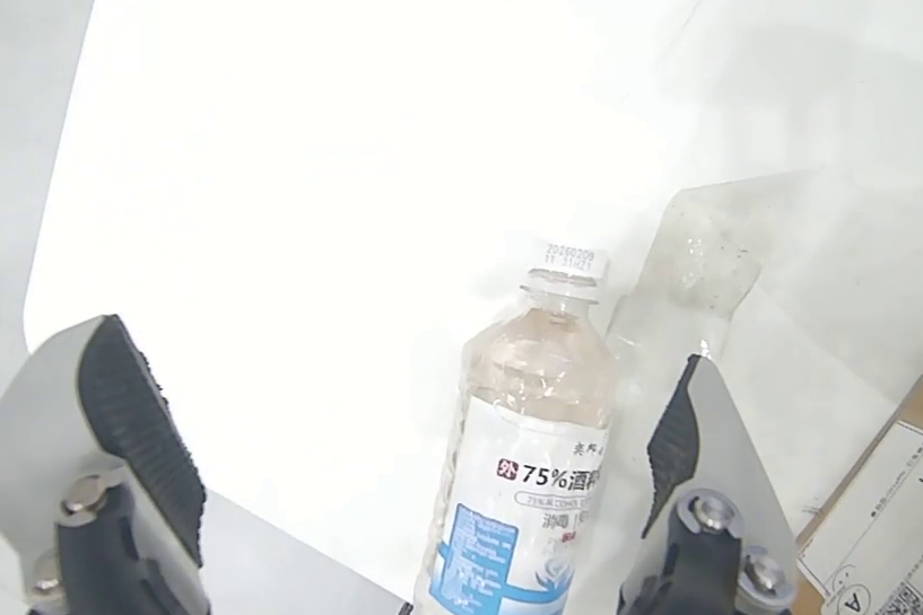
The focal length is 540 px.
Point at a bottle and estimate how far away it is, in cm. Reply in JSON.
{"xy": [539, 380], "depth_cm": 19.6}
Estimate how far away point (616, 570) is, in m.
0.264
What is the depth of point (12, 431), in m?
0.080
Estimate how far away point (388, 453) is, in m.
0.283
